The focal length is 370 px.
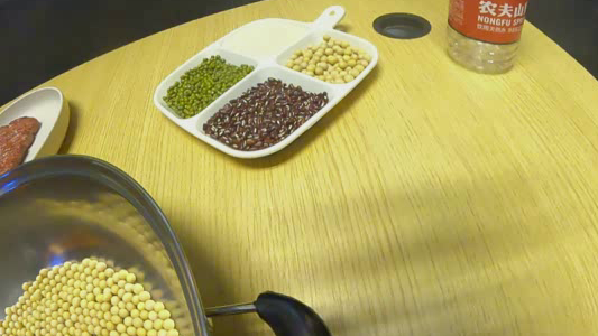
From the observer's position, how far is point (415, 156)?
0.714 feet

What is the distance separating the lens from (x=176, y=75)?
31.4cm

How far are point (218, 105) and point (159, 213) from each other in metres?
0.150

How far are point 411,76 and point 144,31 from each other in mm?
375

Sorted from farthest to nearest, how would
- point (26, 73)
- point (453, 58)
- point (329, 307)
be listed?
point (26, 73), point (453, 58), point (329, 307)

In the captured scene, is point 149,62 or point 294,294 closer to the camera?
point 294,294

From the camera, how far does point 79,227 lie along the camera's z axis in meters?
0.201

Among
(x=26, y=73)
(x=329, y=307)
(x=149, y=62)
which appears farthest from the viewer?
(x=26, y=73)

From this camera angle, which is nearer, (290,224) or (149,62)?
(290,224)

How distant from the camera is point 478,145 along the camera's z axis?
21.3 centimetres

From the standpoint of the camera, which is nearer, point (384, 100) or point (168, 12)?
point (384, 100)

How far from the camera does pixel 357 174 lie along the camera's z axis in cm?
21.8

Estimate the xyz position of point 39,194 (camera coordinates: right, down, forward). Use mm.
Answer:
(-164, 14, 185)

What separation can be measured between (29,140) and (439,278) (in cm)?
42.8

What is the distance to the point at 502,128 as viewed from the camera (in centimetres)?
21.9

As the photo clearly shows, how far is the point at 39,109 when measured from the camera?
364 millimetres

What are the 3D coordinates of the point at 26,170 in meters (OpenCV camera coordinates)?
(-0.169, -0.003, 0.178)

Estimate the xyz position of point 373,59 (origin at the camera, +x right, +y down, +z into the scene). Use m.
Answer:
(0.058, -0.096, 0.266)

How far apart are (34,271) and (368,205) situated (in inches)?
9.58

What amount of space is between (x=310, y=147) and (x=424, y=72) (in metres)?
0.123

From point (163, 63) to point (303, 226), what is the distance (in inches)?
11.52

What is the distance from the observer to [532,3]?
0.420 meters

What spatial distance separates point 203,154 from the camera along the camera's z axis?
0.851ft
